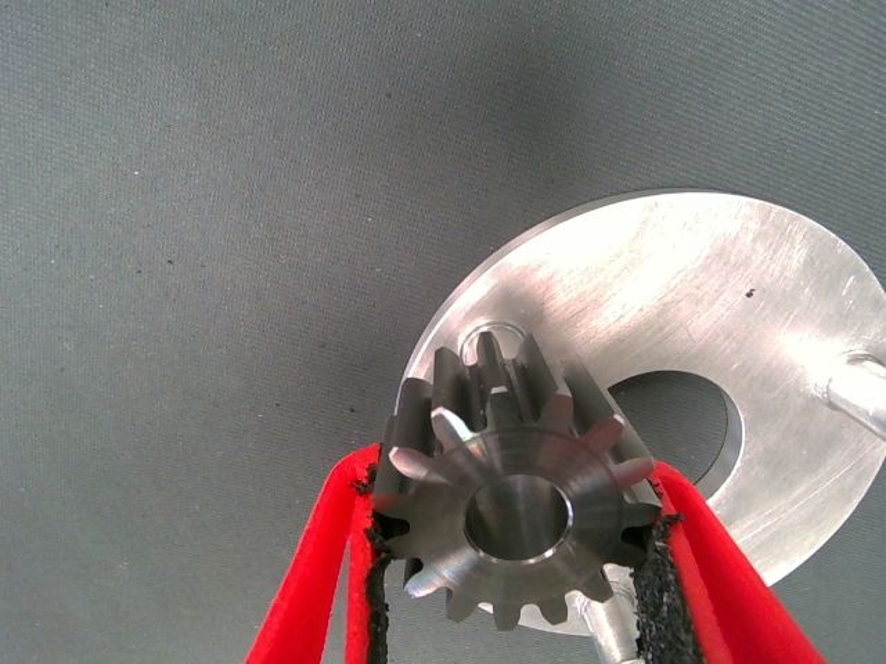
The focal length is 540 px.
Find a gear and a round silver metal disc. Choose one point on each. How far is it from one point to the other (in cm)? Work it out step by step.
Gear: at (518, 504), depth ~ 7.6 cm
Round silver metal disc: at (727, 289), depth ~ 12.7 cm
Gap across the image ~ 6.6 cm
Depth gap = 12.7 - 7.6 = 5.1 cm
Distance = sqrt(gap across the image**2 + depth gap**2) = sqrt(6.6**2 + 5.1**2) = 8.3 cm
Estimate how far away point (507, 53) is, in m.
0.111
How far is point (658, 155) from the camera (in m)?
0.121
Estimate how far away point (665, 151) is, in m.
0.121
